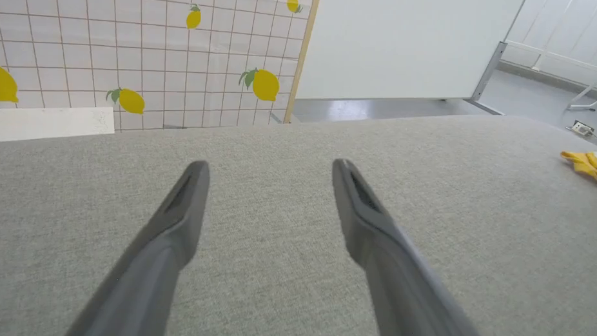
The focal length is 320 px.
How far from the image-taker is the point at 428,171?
285 mm

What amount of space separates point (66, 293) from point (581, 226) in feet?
1.150

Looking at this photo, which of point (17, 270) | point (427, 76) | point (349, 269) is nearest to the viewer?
point (17, 270)

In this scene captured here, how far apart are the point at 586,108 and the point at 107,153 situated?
3.233m

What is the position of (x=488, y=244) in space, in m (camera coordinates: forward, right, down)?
(0.217, 0.120, 0.048)

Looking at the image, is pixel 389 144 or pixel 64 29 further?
pixel 64 29

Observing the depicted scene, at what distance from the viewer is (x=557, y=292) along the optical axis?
196 mm

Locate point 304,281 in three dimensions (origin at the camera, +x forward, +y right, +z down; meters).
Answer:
(0.156, 0.002, 0.055)

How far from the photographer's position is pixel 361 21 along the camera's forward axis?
1059mm

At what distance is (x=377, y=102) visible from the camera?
1.344 metres

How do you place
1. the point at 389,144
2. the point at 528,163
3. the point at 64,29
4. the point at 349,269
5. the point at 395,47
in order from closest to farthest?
the point at 349,269, the point at 389,144, the point at 528,163, the point at 64,29, the point at 395,47

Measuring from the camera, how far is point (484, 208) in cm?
25.4

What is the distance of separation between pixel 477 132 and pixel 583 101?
3065 mm

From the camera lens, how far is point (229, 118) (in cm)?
81.9

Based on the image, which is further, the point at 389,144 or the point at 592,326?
the point at 389,144

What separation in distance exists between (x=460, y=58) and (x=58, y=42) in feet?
4.922

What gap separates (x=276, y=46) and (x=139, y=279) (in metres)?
0.771

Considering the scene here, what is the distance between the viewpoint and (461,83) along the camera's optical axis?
5.098 feet

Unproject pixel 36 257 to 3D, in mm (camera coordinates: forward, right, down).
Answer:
(127, -118, 41)

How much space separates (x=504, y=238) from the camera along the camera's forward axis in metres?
0.227

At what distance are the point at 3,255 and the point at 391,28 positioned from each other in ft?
4.078

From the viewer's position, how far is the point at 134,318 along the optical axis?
5.9 cm
